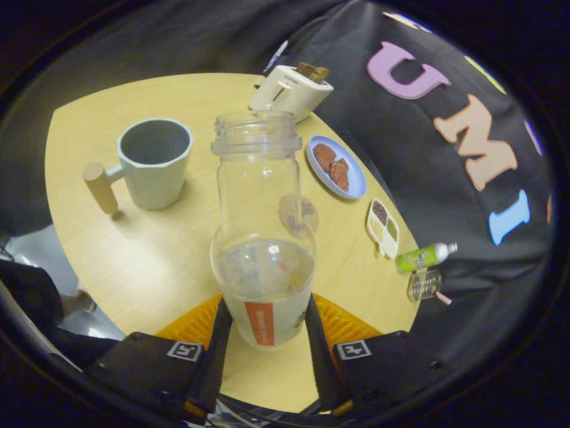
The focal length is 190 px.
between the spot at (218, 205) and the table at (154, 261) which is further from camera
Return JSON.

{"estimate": "spot at (218, 205)"}

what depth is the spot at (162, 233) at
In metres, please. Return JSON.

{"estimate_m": 0.220}

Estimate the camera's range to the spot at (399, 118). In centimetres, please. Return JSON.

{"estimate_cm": 56.9}

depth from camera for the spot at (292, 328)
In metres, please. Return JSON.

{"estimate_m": 0.114}

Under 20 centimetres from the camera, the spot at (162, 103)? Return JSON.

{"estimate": false}

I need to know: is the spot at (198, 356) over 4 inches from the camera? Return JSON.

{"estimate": false}

